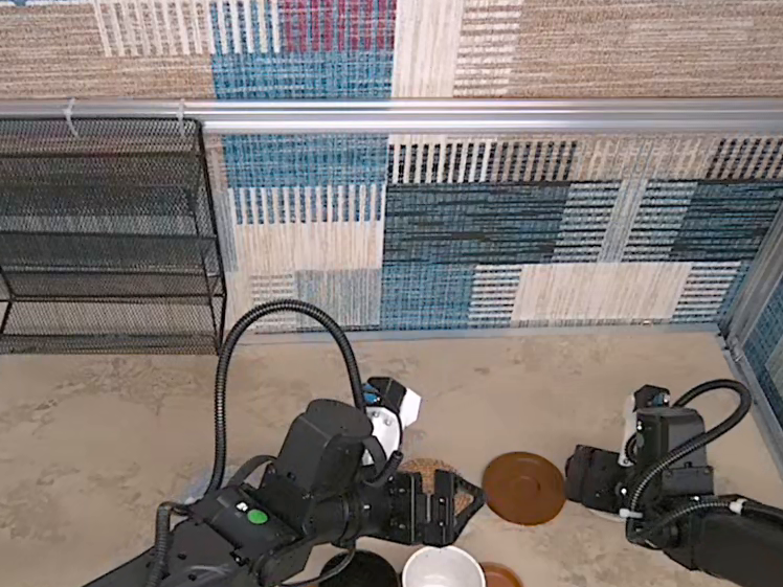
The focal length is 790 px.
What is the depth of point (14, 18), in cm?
87.2
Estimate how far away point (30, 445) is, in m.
1.121
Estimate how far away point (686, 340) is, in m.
1.233
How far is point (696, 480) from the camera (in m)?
0.755
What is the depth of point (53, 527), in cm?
102.4
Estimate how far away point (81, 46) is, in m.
0.903
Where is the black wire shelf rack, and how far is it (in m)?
(60, 236), 1.115 m
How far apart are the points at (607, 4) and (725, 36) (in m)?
0.151
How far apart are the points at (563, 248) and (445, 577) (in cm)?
54.0
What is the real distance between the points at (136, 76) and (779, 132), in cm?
80.3
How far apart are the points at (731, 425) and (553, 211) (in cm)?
47.1
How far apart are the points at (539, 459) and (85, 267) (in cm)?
70.3
